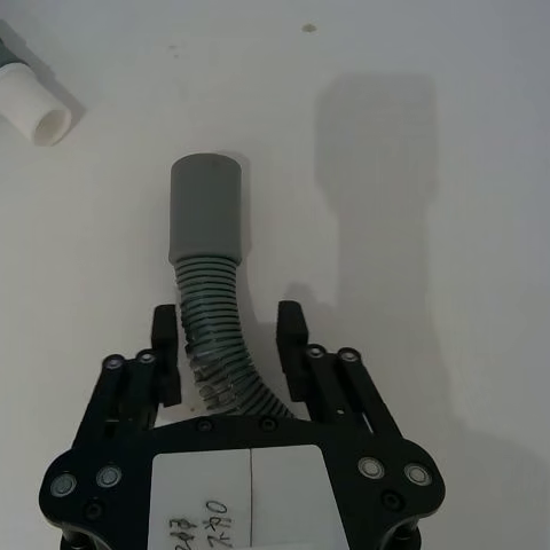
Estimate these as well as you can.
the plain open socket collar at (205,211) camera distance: 17.4 cm
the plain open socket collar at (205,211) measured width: 2.8 cm
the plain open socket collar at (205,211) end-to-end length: 4.2 cm
